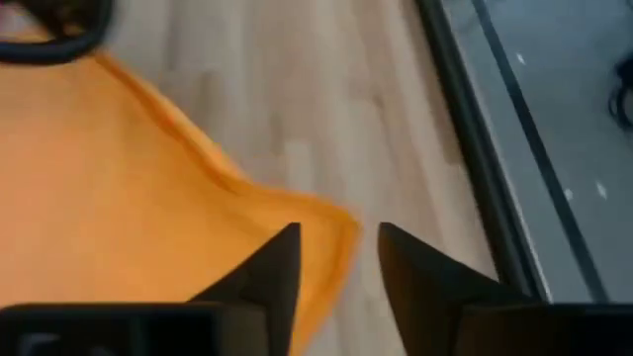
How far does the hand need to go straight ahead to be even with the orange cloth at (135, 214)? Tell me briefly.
About 101 millimetres.
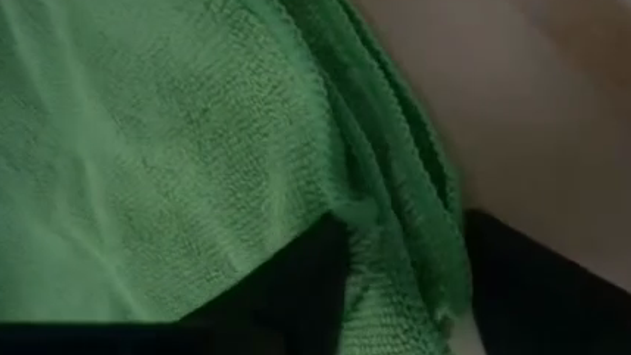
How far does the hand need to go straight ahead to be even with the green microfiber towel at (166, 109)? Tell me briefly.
About 19 millimetres.
